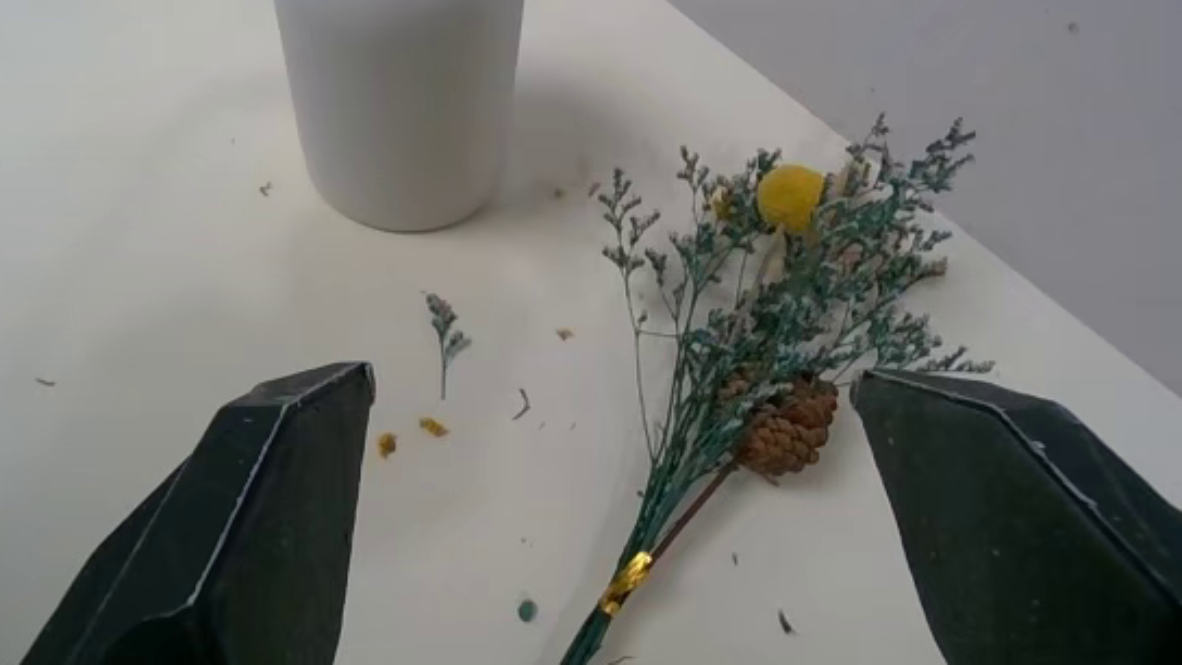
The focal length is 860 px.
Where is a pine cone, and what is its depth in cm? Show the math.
Position in the image: (787, 433)
Endpoints: (770, 475), (810, 379)
Size in pixels = √((810 - 770)² + (475 - 379)²) = 104 px
Actual size ≈ 3.2 cm
Depth = focal length · actual size / size in pixels = 860 · 3.2 / 104 = 26.5 cm
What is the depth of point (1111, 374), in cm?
33.5
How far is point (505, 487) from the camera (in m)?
0.270
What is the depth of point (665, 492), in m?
0.264
